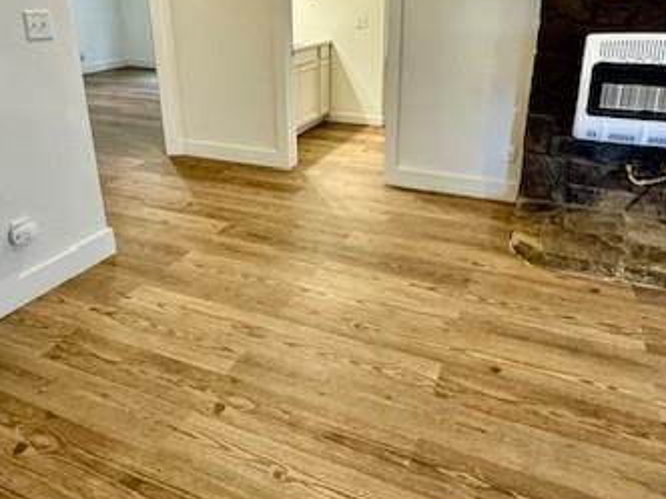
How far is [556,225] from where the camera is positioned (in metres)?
2.73

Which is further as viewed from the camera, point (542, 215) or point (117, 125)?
point (117, 125)

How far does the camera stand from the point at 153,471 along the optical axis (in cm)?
156

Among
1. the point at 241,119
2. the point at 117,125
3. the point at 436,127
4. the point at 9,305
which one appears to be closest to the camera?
the point at 9,305

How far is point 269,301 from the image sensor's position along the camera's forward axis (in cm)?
230

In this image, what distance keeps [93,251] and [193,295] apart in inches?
24.3

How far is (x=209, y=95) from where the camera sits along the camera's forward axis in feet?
12.4

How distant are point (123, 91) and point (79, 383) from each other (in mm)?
5630

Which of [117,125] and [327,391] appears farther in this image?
[117,125]

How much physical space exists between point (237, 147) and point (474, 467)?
2.98m

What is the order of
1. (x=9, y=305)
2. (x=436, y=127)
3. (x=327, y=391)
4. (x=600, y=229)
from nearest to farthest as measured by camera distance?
1. (x=327, y=391)
2. (x=9, y=305)
3. (x=600, y=229)
4. (x=436, y=127)

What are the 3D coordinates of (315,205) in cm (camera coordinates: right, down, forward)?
(-11, -31, 323)

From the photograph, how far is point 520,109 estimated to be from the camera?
2926 millimetres

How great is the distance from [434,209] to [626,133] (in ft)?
3.74

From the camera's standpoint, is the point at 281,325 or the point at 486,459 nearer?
the point at 486,459

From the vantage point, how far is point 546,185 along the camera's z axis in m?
2.89

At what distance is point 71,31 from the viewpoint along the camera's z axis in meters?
2.09

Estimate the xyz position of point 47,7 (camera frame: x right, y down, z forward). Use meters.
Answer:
(-1.19, -1.02, 1.96)

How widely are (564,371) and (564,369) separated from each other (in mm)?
11

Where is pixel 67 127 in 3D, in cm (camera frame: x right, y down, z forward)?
(-120, -57, 221)

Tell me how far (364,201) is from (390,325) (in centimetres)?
130

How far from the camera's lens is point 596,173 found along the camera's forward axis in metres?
2.76

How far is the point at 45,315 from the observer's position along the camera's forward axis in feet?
7.27
